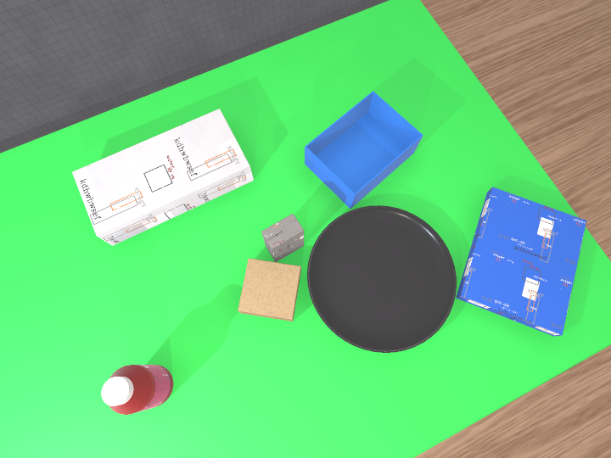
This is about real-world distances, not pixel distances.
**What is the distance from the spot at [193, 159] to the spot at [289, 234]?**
About 193 mm

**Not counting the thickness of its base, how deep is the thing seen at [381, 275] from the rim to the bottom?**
About 16 mm

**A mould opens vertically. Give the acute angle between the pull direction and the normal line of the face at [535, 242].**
About 0 deg

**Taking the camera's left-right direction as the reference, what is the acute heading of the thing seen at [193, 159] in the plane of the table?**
About 27 deg

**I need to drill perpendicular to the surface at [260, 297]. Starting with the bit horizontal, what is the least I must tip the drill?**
About 90 deg

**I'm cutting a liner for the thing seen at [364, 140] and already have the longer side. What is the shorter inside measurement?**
About 102 mm

